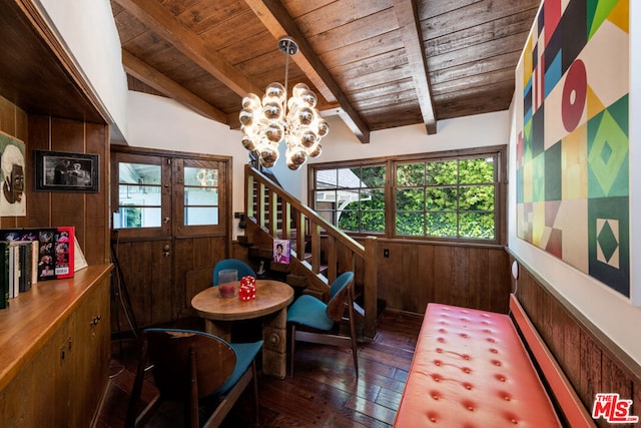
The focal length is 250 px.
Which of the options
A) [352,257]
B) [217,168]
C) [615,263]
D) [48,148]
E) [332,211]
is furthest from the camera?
[332,211]

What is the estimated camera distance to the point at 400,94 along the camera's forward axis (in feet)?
10.0

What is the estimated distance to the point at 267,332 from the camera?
2176 mm

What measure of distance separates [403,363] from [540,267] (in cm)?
142

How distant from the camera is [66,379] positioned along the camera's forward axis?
1.22 meters

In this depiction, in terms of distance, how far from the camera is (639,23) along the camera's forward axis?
685 mm

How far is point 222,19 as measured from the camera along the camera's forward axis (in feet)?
7.35

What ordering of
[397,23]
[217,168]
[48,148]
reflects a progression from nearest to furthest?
[48,148], [397,23], [217,168]

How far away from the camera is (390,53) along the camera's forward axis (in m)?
2.42

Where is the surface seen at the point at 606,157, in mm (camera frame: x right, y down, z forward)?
(949, -186, 840)

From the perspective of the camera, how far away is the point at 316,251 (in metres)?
2.91

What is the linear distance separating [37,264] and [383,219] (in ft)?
11.6

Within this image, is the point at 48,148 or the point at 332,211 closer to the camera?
the point at 48,148

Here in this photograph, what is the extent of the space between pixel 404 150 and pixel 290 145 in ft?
6.72

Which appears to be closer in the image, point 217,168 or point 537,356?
point 537,356

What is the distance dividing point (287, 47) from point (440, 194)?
8.48 feet

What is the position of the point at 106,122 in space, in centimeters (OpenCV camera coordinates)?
(-163, -70, 193)

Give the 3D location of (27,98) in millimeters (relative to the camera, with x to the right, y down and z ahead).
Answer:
(-1728, -679, 1493)

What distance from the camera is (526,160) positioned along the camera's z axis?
5.86 feet

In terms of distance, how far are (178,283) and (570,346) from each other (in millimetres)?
3709

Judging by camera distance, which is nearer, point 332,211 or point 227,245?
point 227,245

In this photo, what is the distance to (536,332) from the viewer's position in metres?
1.56

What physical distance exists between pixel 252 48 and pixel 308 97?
3.60ft
